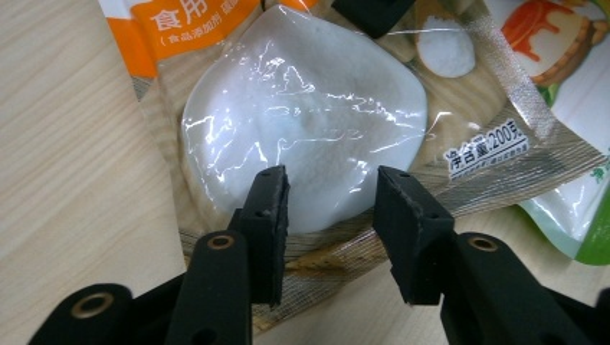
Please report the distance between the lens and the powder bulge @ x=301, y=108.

0.103 m

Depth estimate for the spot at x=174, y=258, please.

0.126 m

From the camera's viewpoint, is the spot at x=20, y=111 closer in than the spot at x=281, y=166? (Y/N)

N

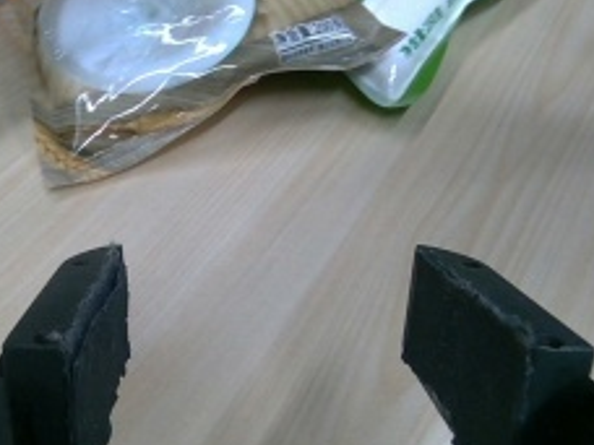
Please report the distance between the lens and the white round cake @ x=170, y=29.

0.230 m

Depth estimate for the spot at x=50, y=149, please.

0.211 m

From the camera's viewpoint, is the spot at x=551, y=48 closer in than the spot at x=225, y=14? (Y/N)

N

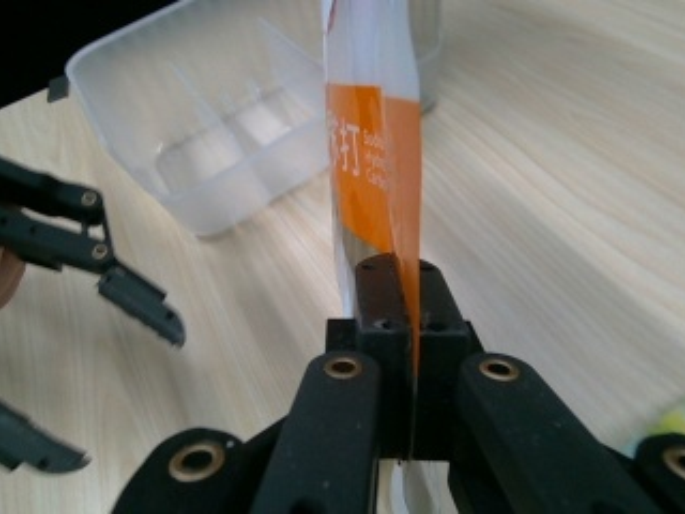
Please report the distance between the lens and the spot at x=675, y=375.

0.212 m

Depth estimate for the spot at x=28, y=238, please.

0.173 m

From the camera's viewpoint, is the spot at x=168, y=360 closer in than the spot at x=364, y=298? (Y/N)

N

